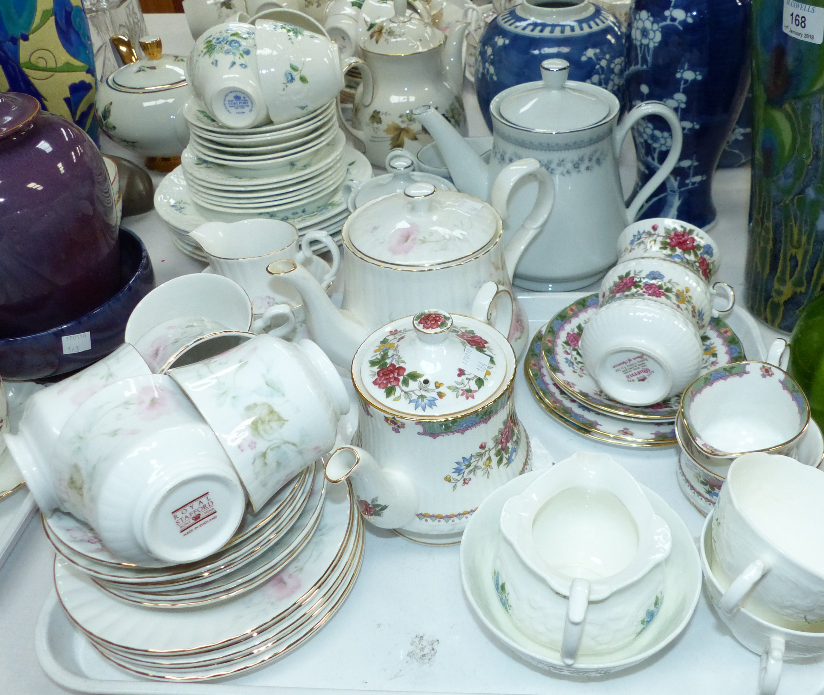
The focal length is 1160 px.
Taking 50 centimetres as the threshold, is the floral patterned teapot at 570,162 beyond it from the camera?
Yes.

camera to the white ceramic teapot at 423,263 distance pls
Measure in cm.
72.5 centimetres.

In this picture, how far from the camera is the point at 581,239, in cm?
85.8 centimetres.

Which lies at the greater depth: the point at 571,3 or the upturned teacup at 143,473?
The point at 571,3.

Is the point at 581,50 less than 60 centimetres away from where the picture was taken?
No.

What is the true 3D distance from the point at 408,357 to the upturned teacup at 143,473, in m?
0.170 metres.

